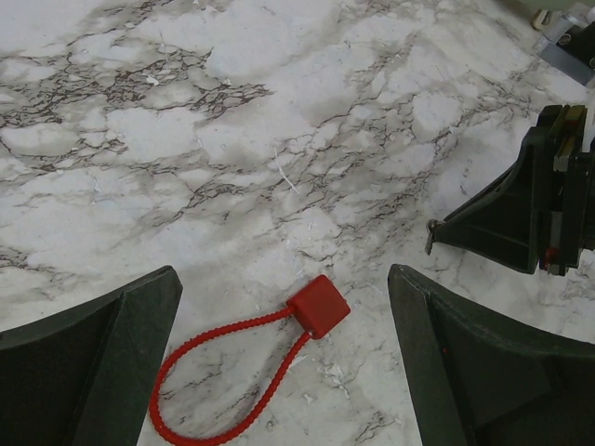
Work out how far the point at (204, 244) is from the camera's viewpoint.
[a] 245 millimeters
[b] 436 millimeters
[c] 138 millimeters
[a]
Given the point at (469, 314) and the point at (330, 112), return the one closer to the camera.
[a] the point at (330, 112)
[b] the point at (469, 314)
[b]
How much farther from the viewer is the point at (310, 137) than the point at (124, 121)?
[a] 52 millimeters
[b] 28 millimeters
[a]
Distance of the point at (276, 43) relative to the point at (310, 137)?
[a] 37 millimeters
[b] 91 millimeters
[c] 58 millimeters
[b]
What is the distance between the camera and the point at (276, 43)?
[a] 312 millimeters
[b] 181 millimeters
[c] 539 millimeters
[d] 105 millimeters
[a]
